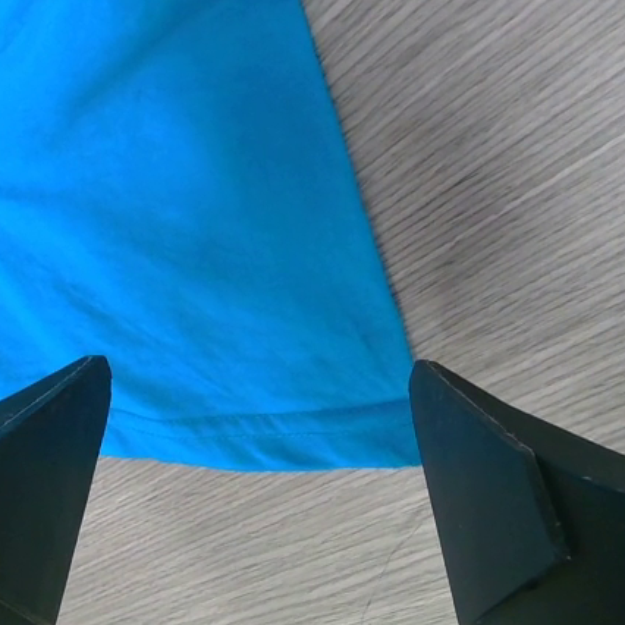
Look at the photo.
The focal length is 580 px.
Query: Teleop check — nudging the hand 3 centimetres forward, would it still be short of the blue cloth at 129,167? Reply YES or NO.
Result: YES.
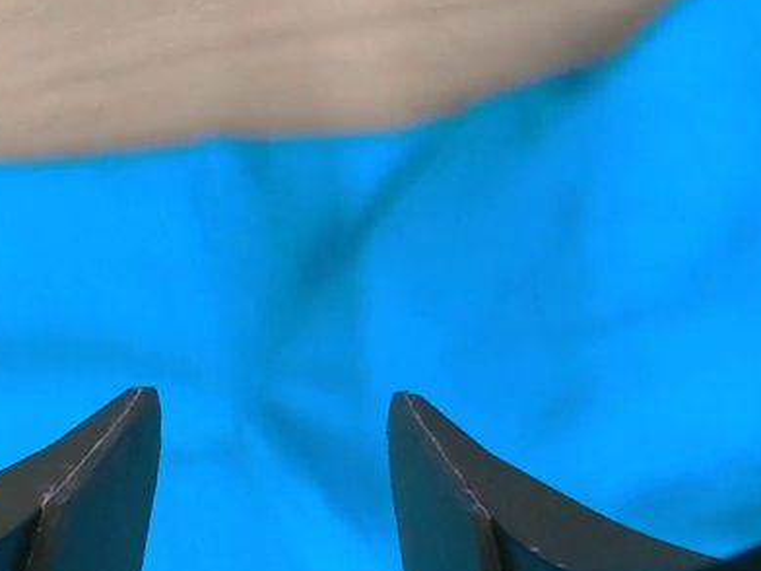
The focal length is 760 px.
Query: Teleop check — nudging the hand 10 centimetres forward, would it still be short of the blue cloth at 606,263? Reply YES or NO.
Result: NO.
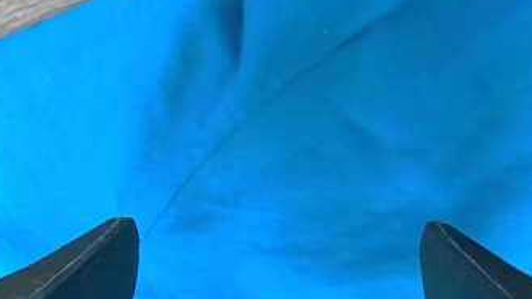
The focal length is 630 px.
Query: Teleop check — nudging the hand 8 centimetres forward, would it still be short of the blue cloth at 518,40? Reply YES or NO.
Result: NO.
